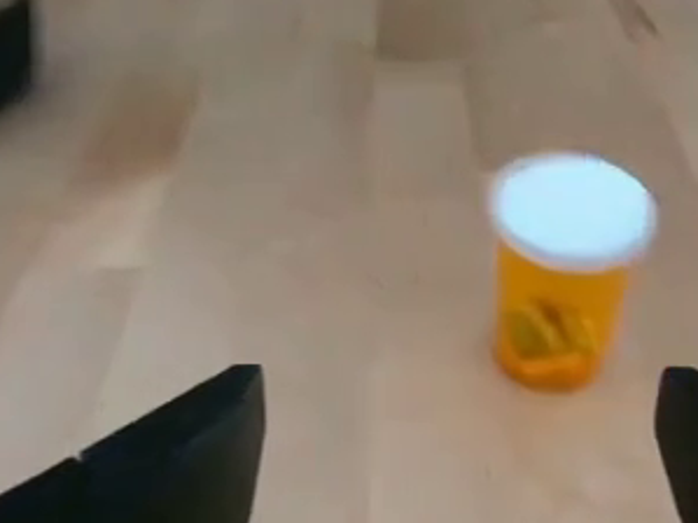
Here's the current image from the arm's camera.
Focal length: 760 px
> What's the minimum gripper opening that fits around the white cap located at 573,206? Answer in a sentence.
To grasp the white cap located at 573,206, the gripper must open about 0.05 metres.
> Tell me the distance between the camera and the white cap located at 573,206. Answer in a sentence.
In camera coordinates, the white cap located at 573,206 has a depth of 0.22 metres.
